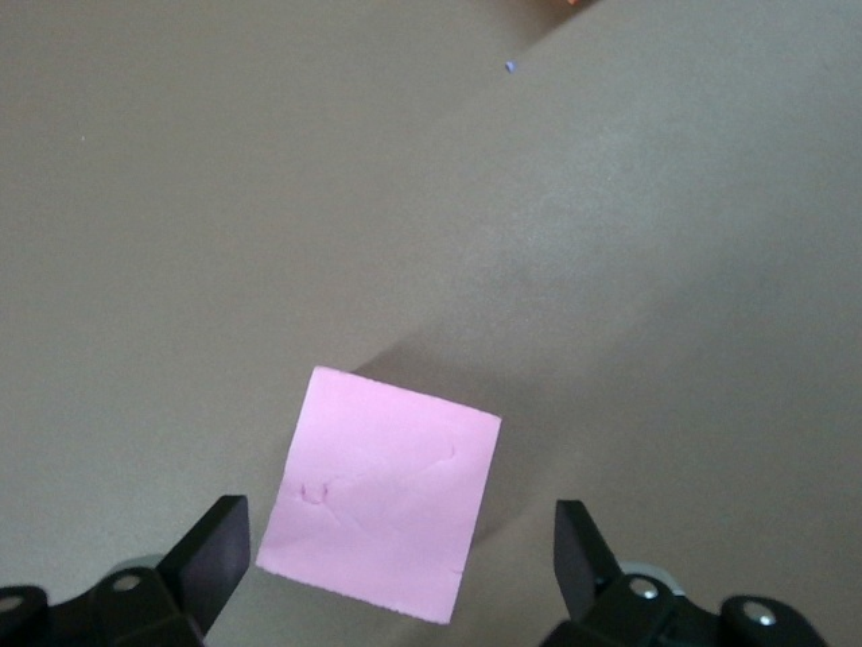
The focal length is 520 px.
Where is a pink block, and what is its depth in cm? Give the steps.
Location: (372, 522)
Edge pixels: (351, 596), (412, 392)
Size in the image = sqrt((412 - 351)^2 + (596 - 392)^2) = 213 px
True size: about 6.1 cm
Depth = focal length * true size / size in the image = 520 * 6.1 / 213 = 14.9 cm
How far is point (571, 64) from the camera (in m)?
0.24
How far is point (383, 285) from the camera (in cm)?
22.5
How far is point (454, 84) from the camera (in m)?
0.24
